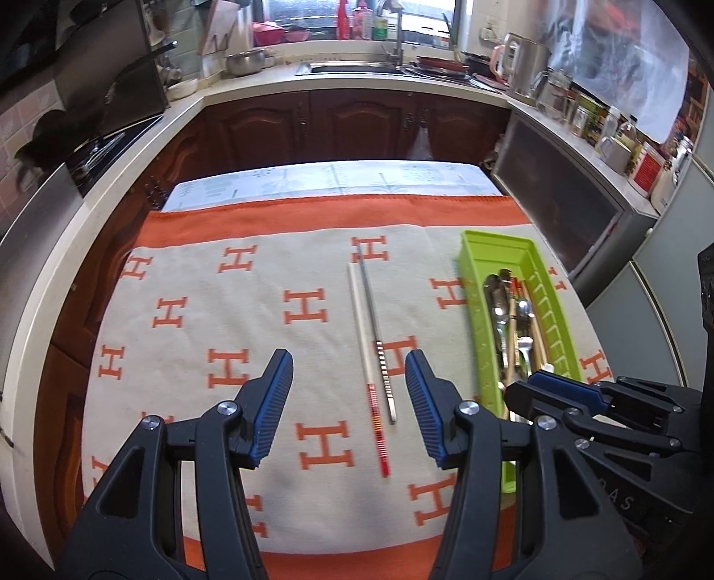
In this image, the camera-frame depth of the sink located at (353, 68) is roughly 85.2 cm.
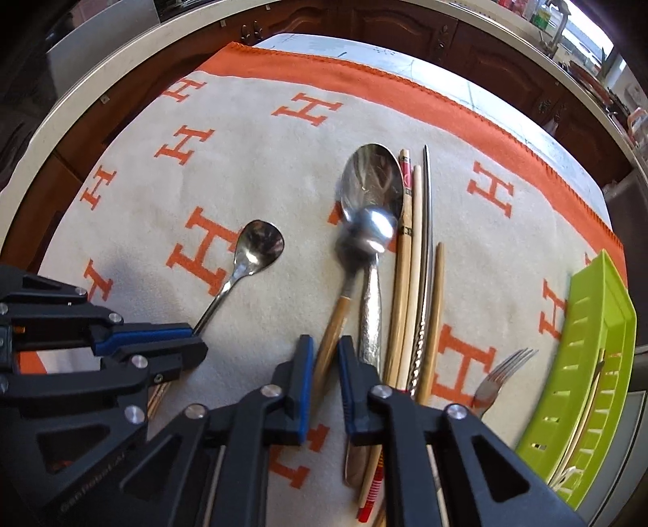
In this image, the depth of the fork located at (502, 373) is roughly 11.9 cm.
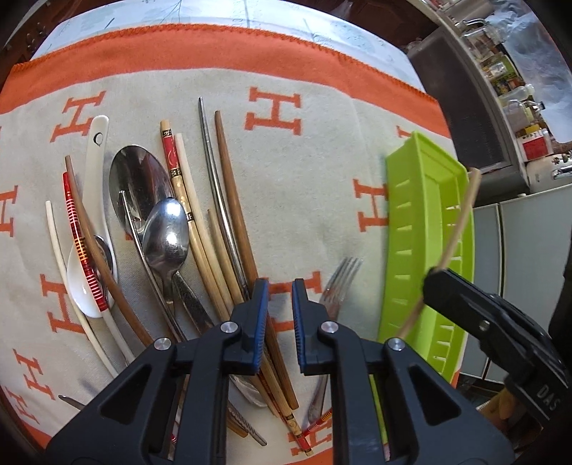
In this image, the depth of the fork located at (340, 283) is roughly 16.9 cm.
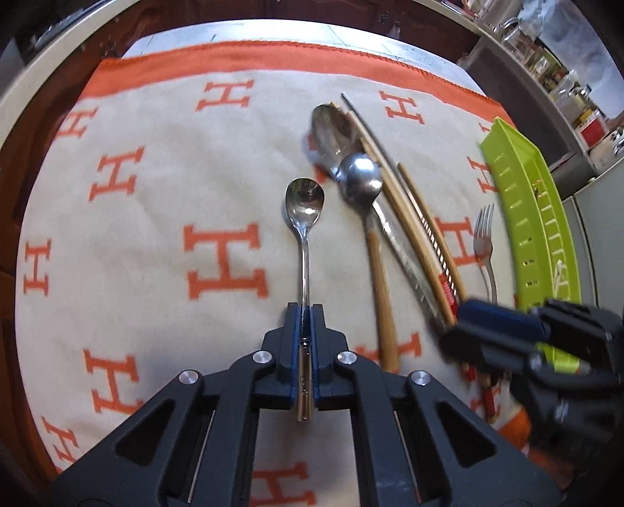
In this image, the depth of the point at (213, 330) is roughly 11.7 cm.
